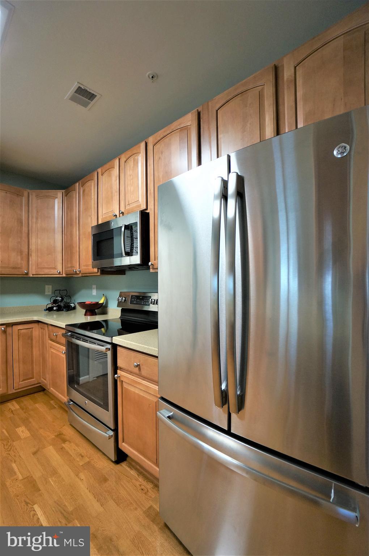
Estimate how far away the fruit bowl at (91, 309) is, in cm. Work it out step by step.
Endpoints: (77, 305), (103, 305)
Actual size ≈ 31.2 cm
Apparent size = 103 - 77 = 26 px
Focal length ≈ 230 px
Depth = focal length × actual size / apparent size = 230 × 31.2 / 26 = 276.0 cm
